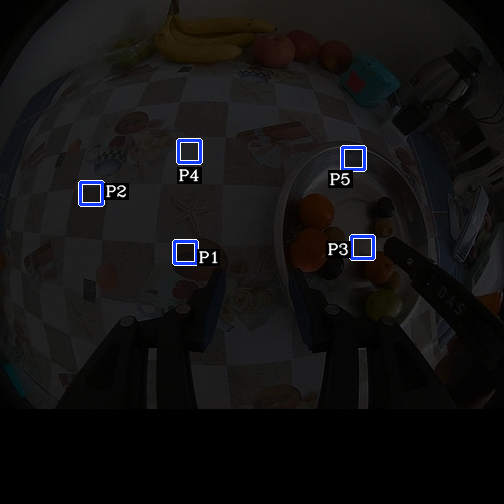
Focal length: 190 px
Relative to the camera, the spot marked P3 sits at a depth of 0.206 m.
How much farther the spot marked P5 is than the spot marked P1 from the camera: 0.034 m.
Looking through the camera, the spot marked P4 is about 0.199 m away.
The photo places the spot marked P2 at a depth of 0.168 m.
